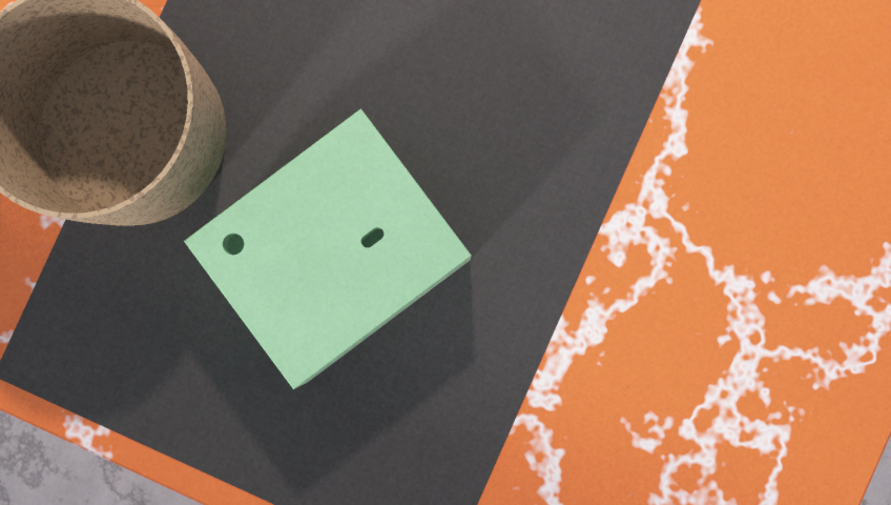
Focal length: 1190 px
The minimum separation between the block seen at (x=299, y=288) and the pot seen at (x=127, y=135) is 26 mm.
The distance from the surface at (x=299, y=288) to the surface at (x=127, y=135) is 176 mm.
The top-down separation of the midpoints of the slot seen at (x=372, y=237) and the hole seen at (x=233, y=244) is 86 mm.
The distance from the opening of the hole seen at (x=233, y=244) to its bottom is 15 mm.
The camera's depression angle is 87°.
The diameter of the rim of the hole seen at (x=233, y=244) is 14 mm.
